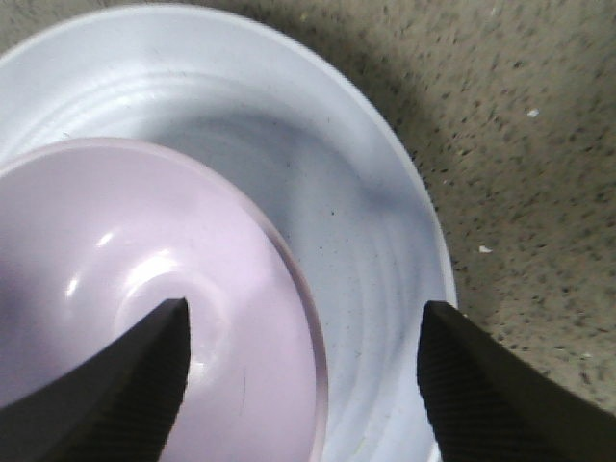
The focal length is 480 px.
Would you say the bowl @ 116,226 is left or right of the gripper? left
How far must the jaws travel forward to reach the level of the bowl @ 116,226? Measure in centimetres. roughly 6.3 cm
In the camera on the hand, the bowl @ 116,226 is how much up or down from the gripper center line? Measure in centimetres. up: 0.3 cm
